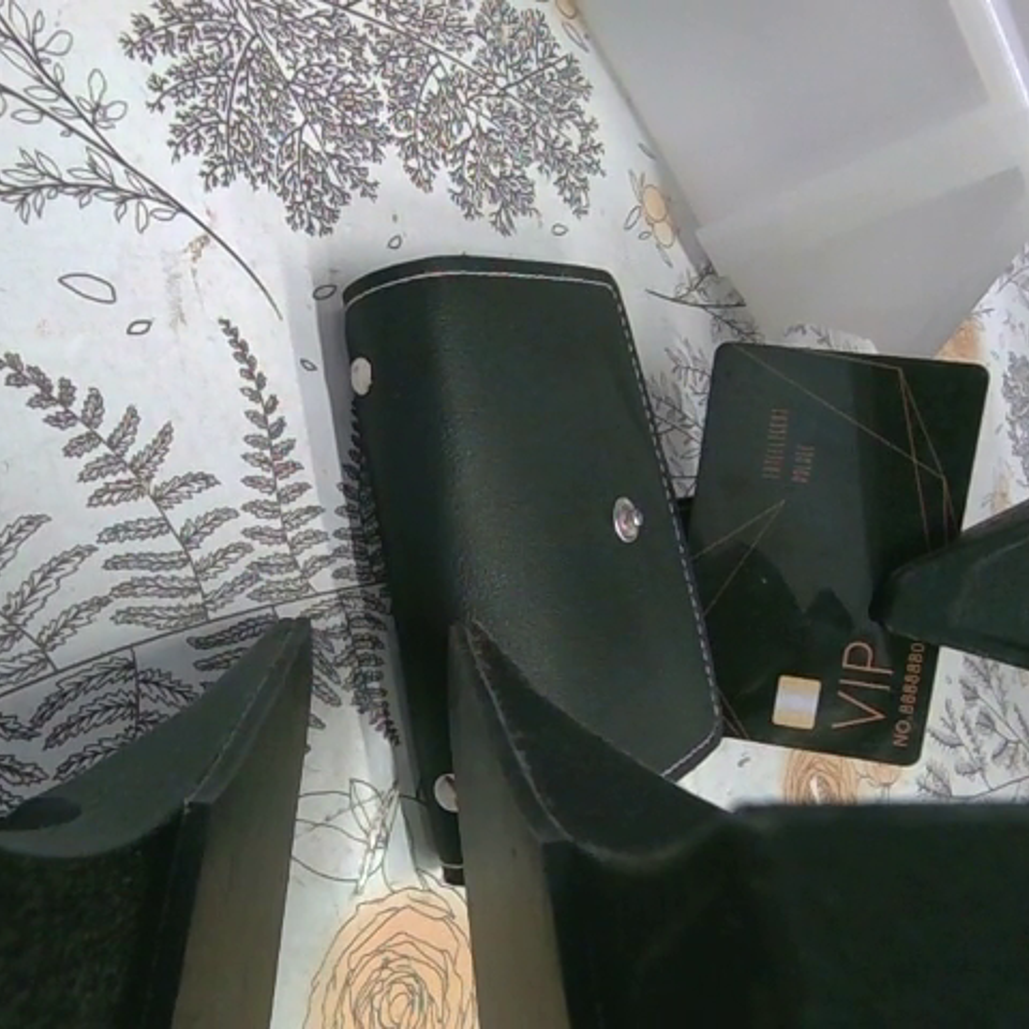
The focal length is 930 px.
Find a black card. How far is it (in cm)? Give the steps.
Location: (841, 429)
Edges: (781, 745), (852, 355)
Apparent size = sqrt((852 - 781)**2 + (745 - 355)**2) = 396 px
True size ~ 8.3 cm
Depth = focal length * true size / apparent size = 930 * 8.3 / 396 = 19.5 cm
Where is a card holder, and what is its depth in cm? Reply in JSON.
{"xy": [513, 459], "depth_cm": 16.3}
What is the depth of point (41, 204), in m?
0.136
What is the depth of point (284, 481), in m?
0.156
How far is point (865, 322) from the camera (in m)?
0.235
